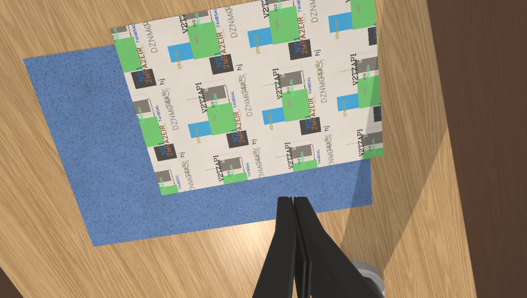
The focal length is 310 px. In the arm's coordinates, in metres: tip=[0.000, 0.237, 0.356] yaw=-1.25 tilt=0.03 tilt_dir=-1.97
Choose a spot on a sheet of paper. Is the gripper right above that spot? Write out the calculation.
Sheet of paper: pixel (254, 89)
Going straight down, the gripper lands at: (263, 98)
Gap right in the image ≈ -0.011 m
Gap up in the image ≈ 0.011 m
Image right, in the arm's axes = (cos(yaw), sin(yaw)) = (cos(-1.25), sin(-1.25)) = (0.315, -0.949)
Image up, in the arm's axes = (-sin(yaw), cos(yaw)) = (0.949, 0.315)
Move = gap right × image right + gap up × image up = -0.011 × (0.315, -0.949) + 0.011 × (0.949, 0.315) = (0.007, 0.014) m
Target = tip + move = (0.000, 0.237) + (0.007, 0.014) = (0.007, 0.251) m
Distance to move = √(0.007² + 0.014²) = 0.016 m
Lined up (within 0.02 m)? 0.016 < 0.02, so yes
